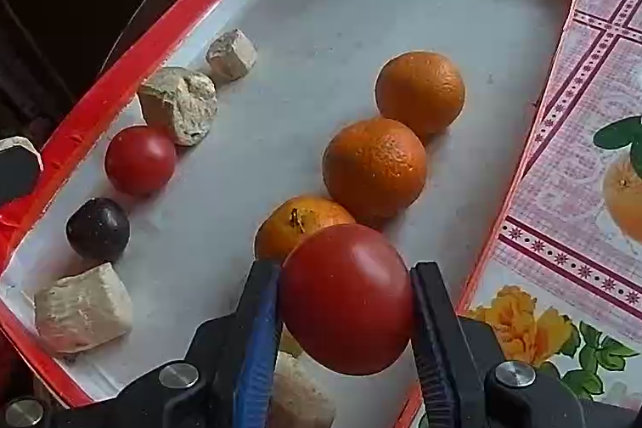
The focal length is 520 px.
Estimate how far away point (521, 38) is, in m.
0.233
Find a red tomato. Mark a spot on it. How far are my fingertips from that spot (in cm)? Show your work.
Where the fingertips would meet: pixel (345, 285), depth ~ 12.9 cm
Red tomato: pixel (344, 283), depth ~ 10.3 cm
Forward = object depth - fingertip depth = 10.3 - 12.9 = -2.6 cm
Right of the fingertips ~ -0.1 cm
Down from the fingertips ~ -0.8 cm
Distance = sqrt(forward**2 + right**2 + down**2) = sqrt((-2.6)**2 + (-0.1)**2 + (-0.8)**2) = 2.7 cm
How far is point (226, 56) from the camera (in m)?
0.256
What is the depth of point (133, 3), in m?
1.162
